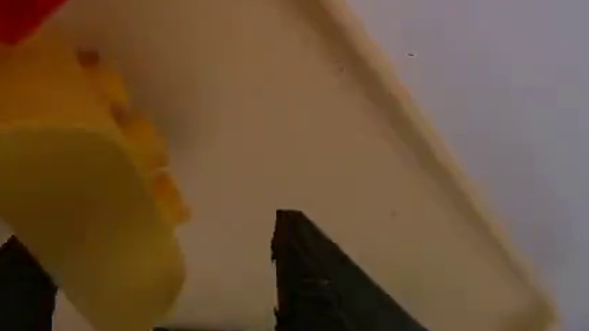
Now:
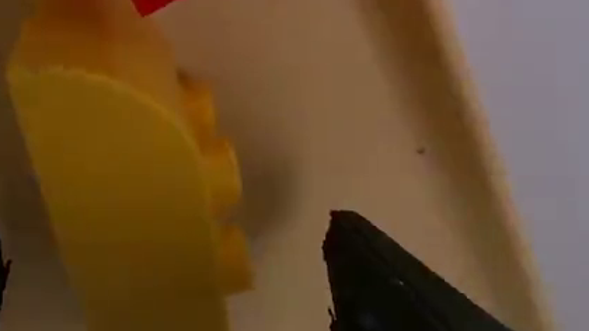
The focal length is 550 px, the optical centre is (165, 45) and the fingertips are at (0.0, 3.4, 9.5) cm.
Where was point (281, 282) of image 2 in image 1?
[211, 185]
